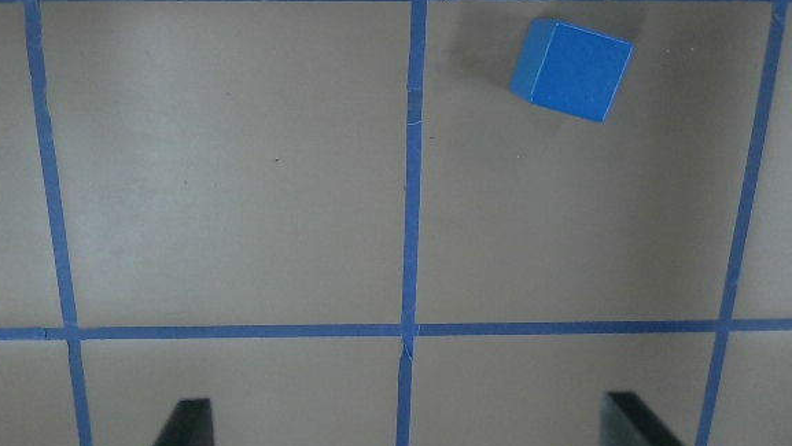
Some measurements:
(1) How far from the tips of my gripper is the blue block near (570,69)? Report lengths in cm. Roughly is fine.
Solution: Something like 27 cm.
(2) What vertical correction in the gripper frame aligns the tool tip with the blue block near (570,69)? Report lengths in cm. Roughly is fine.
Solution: It's 10 cm up in the gripper's frame.
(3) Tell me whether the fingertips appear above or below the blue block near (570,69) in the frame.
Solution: The fingertips appear below the blue block near (570,69) in the frame.
